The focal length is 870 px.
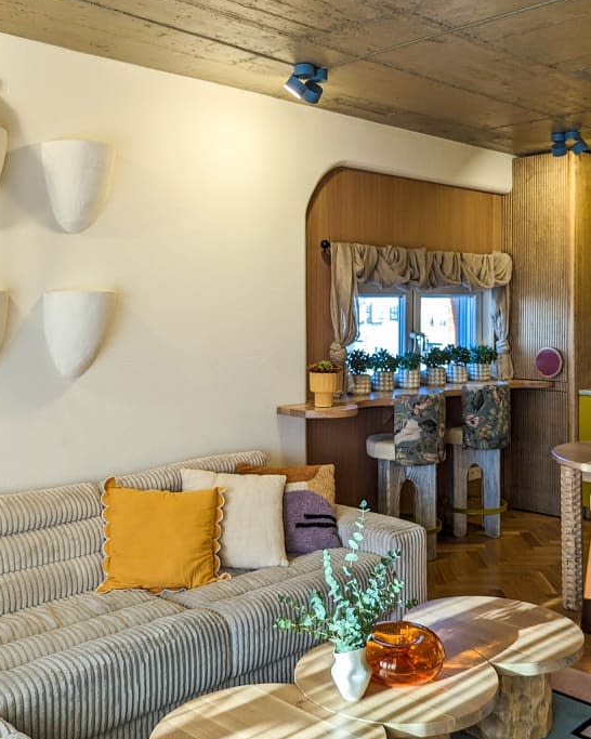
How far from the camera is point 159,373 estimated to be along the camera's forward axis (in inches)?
170

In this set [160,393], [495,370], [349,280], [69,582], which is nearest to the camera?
[69,582]

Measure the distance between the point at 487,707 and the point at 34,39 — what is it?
319 cm

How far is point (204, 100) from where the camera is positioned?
4.48 metres

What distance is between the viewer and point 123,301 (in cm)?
418

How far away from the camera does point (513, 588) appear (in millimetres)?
4803

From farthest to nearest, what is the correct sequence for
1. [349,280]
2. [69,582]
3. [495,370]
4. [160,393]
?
[495,370]
[349,280]
[160,393]
[69,582]

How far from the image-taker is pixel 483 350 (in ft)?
20.3

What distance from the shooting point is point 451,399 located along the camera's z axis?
6.28 m

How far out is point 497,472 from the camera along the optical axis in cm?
585

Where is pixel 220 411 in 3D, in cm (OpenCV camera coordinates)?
(-39, 22, 460)

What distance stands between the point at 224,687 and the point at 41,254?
78.2 inches

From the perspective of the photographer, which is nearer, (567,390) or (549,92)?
(549,92)

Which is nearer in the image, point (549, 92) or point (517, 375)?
point (549, 92)

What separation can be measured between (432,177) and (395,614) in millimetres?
3136

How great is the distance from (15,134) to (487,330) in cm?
402

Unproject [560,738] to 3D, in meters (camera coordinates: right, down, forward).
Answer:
(0.96, 1.34, 3.09)

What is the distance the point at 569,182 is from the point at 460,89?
1898 mm

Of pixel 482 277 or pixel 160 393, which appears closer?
pixel 160 393

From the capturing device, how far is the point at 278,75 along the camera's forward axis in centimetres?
434

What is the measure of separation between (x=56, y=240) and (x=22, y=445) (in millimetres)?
909

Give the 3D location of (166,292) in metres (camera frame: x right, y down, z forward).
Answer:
(-0.64, -0.38, 4.35)

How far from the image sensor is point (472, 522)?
628cm
